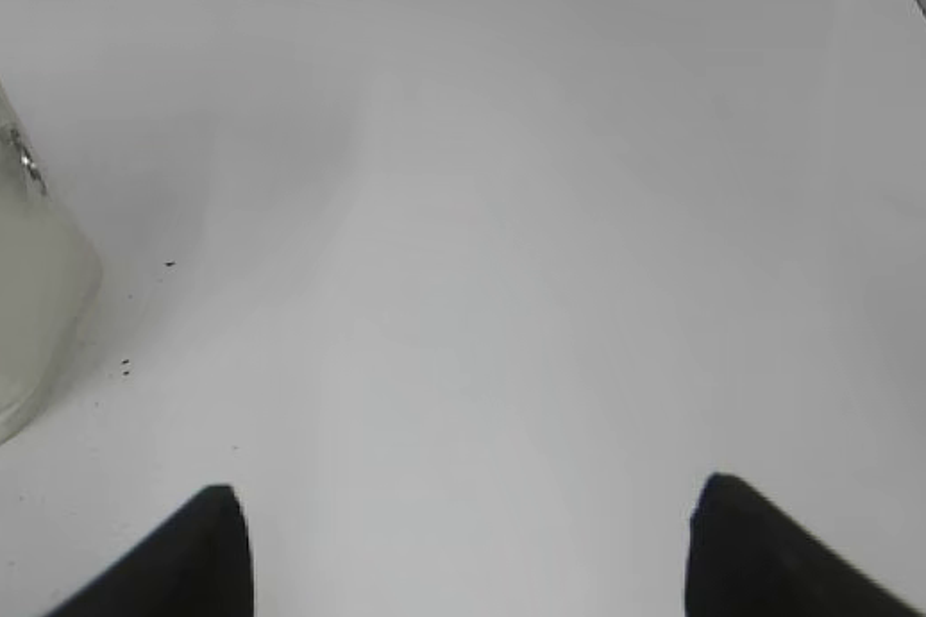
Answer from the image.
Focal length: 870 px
Sideways distance, fingertips to the bag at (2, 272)? I need it in centimetres. A rough figure will do. Reply in plain English.
Answer: It comes to 19 cm left.
Given the gripper's current pointing direction, how far ahead of the fingertips is the bag? I need it in centimetres. A rough figure will do. Reply in plain English.
Answer: 27 cm ahead.
